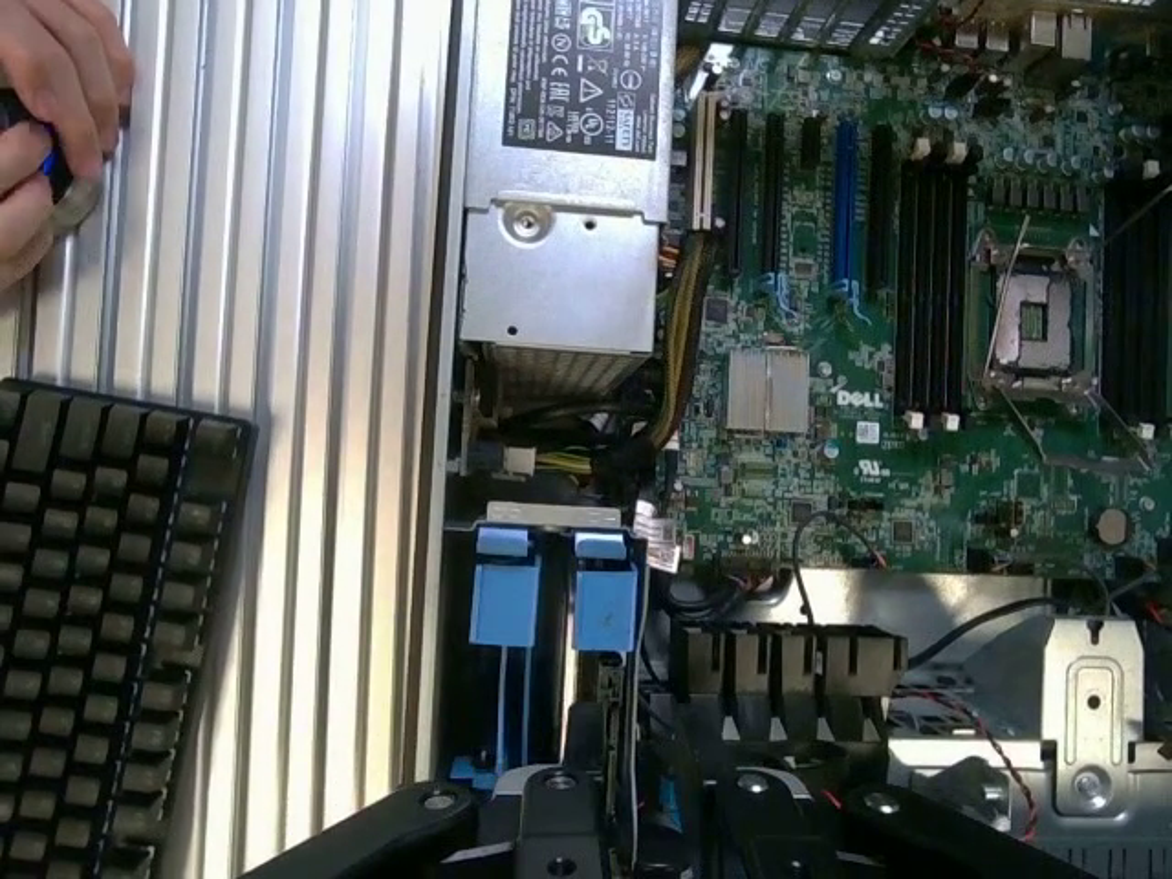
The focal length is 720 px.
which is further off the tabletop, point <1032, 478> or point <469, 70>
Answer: point <469, 70>
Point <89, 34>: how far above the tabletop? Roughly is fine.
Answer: approximately 3 cm
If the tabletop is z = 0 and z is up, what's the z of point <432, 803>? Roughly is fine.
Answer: approximately 29 cm
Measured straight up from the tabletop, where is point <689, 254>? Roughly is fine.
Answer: approximately 9 cm
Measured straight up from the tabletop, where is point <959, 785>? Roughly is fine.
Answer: approximately 12 cm
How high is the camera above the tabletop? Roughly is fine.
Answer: approximately 39 cm
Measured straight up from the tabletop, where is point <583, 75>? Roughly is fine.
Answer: approximately 16 cm
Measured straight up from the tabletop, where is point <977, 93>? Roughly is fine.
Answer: approximately 0 cm
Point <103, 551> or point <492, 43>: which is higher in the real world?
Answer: point <492, 43>
